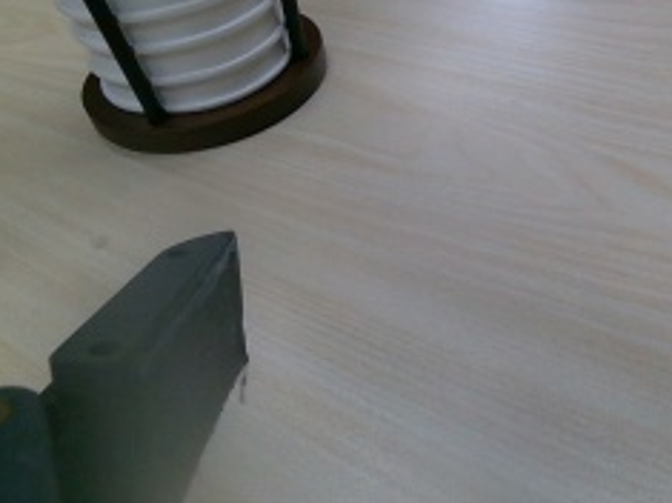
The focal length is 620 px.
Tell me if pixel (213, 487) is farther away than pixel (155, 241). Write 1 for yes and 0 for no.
0
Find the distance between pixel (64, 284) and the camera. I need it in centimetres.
21.4 cm.
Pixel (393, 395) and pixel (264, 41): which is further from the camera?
Pixel (264, 41).
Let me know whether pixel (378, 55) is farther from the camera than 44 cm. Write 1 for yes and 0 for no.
0
